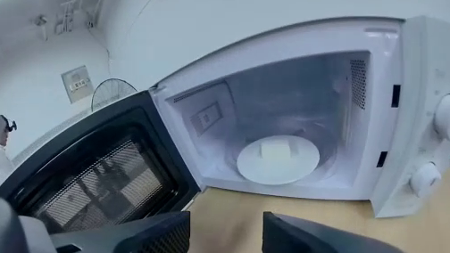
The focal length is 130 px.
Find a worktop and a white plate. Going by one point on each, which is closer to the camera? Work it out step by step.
Worktop: at (322, 217), depth ≈ 17.6 cm
White plate: at (279, 160), depth ≈ 23.6 cm
Comparison: 17.6 < 23.6
Closer to the camera: worktop
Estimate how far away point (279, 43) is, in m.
0.095
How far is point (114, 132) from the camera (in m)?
0.160
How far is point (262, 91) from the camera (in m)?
0.382
